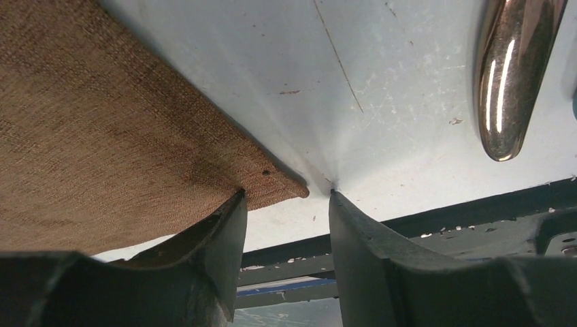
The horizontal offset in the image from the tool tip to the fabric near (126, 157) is 3in left.
